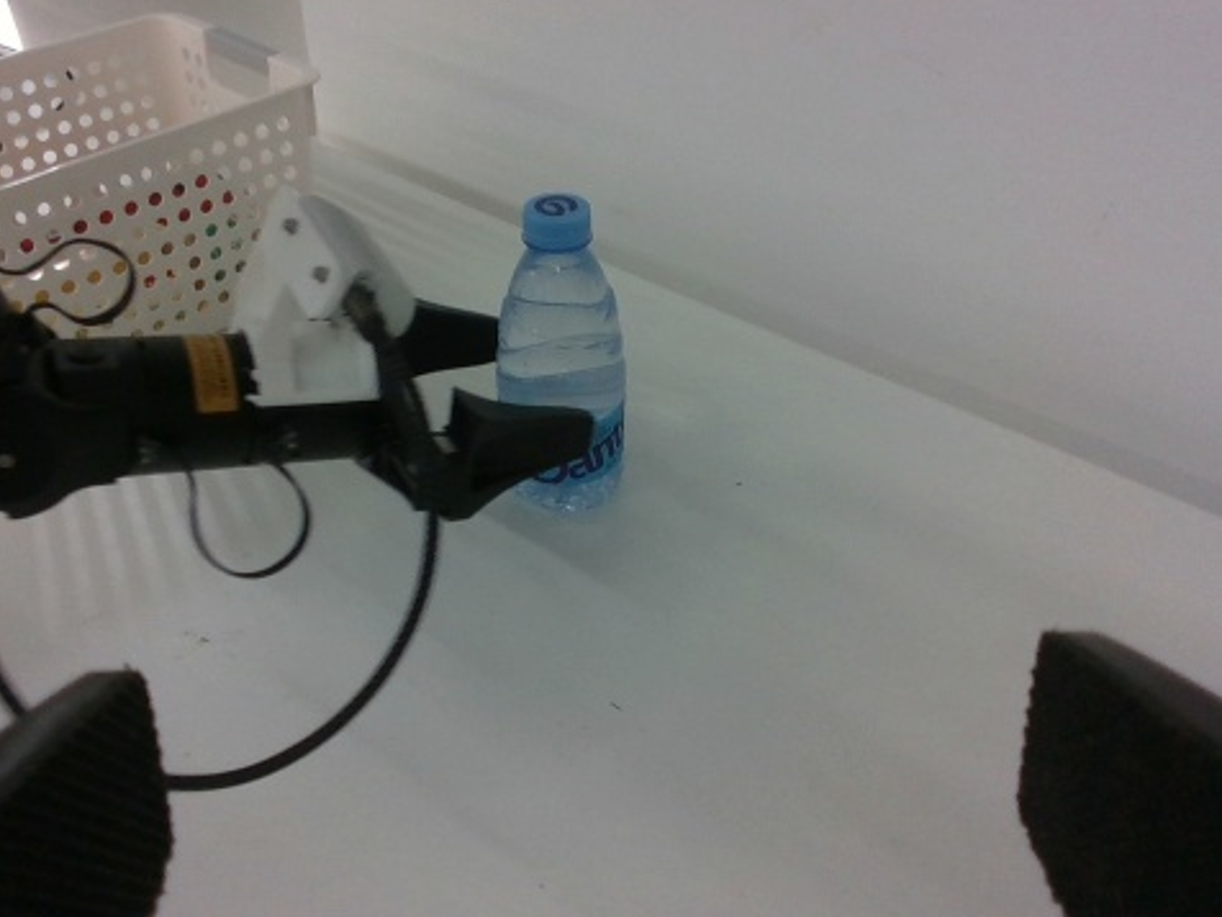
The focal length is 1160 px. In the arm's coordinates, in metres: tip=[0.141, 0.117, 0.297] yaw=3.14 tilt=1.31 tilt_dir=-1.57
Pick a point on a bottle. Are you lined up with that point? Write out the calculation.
Bottle: pixel (560, 355)
Going straight down, the gripper lands: below the image
Offset right in the image: about -0.002 m
Offset up in the image: about 0.398 m
Image right, in the arm's axes = (cos(yaw), sin(yaw)) = (cos(3.14), sin(3.14)) = (-1.000, 0.002)
Image up, in the arm's axes = (-sin(yaw), cos(yaw)) = (-0.002, -1.000)
Move = offset right * image right + offset up * image up = -0.002 * (-1.000, 0.002) + 0.398 * (-0.002, -1.000) = (0.001, -0.398) m
Target = tip + move = (0.141, 0.117) + (0.001, -0.398) = (0.142, -0.281) m
Distance to move = sqrt(0.001^2 + (-0.398)^2) = 0.398 m
Lined up (within 0.02 m)? 0.398 >= 0.02, so no
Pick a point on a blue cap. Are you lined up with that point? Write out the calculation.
Blue cap: pixel (555, 211)
Going straight down, the gripper lands: below the image
Offset right in the image: about -0.005 m
Offset up in the image: about 0.414 m
Image right, in the arm's axes = (cos(yaw), sin(yaw)) = (cos(3.14), sin(3.14)) = (-1.000, 0.002)
Image up, in the arm's axes = (-sin(yaw), cos(yaw)) = (-0.002, -1.000)
Move = offset right * image right + offset up * image up = -0.005 * (-1.000, 0.002) + 0.414 * (-0.002, -1.000) = (0.004, -0.414) m
Target = tip + move = (0.141, 0.117) + (0.004, -0.414) = (0.145, -0.297) m
Distance to move = sqrt(0.004^2 + (-0.414)^2) = 0.414 m
Lined up (within 0.02 m)? 0.414 >= 0.02, so no
